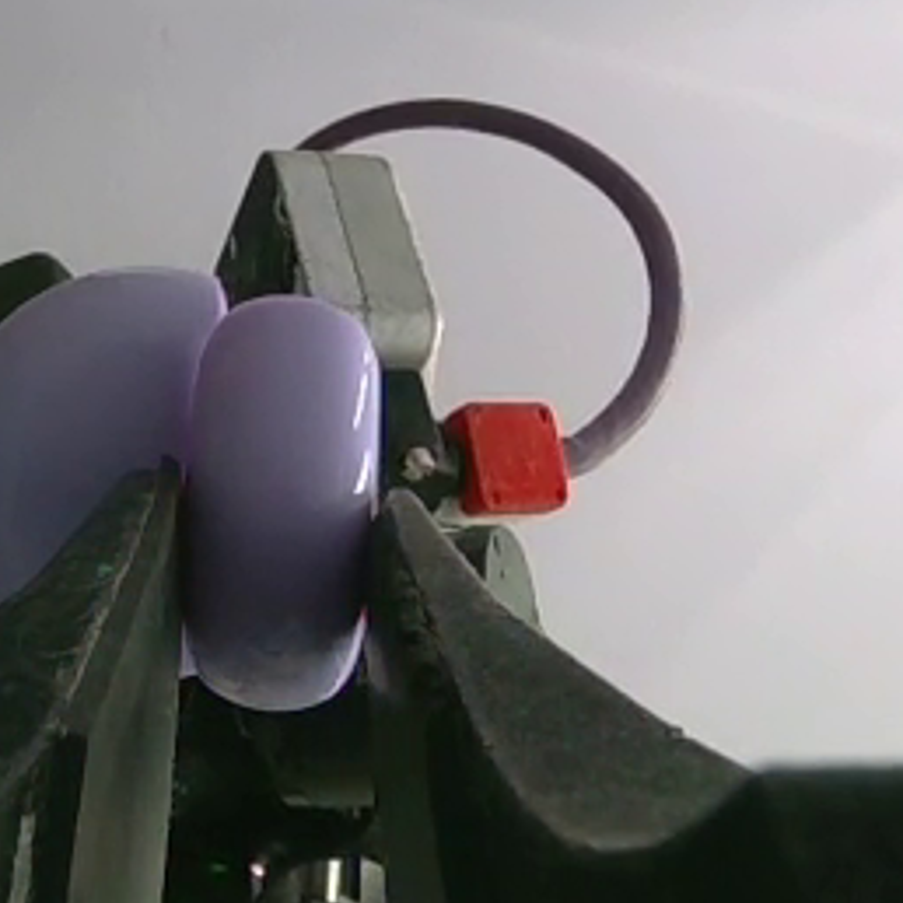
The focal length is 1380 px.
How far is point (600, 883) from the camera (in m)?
0.046
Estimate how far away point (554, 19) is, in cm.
91.4
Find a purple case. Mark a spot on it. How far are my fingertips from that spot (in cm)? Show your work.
Where the fingertips would meet: pixel (269, 499), depth: about 14.9 cm
Purple case: pixel (208, 484), depth: about 13.6 cm
Ahead = object depth - fingertip depth = 13.6 - 14.9 = -1.3 cm
Right of the fingertips: about -0.6 cm
Down from the fingertips: about -0.3 cm
Distance = sqrt(ahead^2 + right^2 + down^2) = sqrt((-1.3)^2 + (-0.6)^2 + (-0.3)^2) = 1.5 cm
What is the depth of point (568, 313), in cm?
92.3
